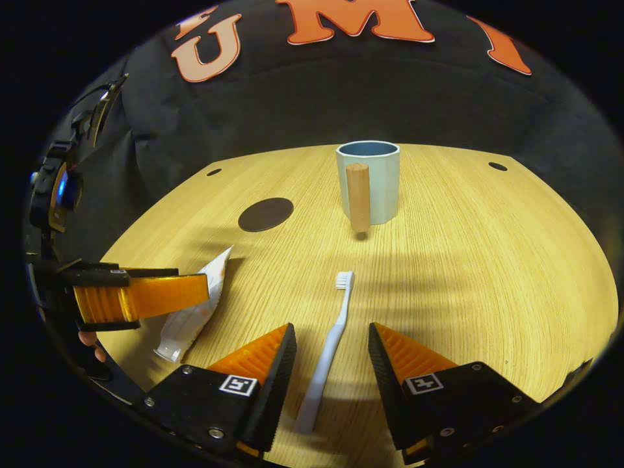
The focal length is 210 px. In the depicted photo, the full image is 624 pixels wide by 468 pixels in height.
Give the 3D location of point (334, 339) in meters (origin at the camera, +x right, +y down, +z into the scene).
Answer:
(0.015, 0.088, 0.135)

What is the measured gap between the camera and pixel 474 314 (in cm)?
12.0

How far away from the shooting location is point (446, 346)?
109 millimetres

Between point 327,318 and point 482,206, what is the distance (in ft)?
0.887

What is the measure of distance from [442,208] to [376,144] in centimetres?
12.9

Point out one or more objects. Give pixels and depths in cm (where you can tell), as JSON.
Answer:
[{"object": "pale toothbrush", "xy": [327, 350], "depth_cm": 12.8}, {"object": "coaster", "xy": [265, 215], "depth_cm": 29.7}, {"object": "pale blue cup", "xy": [376, 178], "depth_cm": 19.6}, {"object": "toothpaste", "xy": [194, 309]}]

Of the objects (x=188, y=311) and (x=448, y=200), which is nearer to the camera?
(x=188, y=311)

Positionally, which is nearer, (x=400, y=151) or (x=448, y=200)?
(x=448, y=200)

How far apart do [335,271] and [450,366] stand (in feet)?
0.463

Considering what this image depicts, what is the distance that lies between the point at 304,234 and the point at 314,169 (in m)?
0.211

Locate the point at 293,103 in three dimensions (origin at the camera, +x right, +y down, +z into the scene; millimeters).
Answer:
(-58, -393, 448)

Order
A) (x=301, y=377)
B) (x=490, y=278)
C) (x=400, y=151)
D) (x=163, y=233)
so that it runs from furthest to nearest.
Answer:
(x=400, y=151), (x=163, y=233), (x=490, y=278), (x=301, y=377)

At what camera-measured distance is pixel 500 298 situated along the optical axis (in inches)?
4.76

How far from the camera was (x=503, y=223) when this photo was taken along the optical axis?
187 mm

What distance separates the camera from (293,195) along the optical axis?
1.082 feet

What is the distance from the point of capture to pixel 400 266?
0.181m

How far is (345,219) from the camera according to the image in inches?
10.01

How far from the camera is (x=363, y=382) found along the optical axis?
0.352 feet
